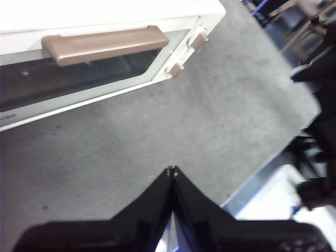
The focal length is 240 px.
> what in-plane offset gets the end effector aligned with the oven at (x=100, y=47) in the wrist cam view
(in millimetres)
69 mm left, then 62 mm up
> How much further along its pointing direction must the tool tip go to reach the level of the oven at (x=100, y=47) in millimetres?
134 mm
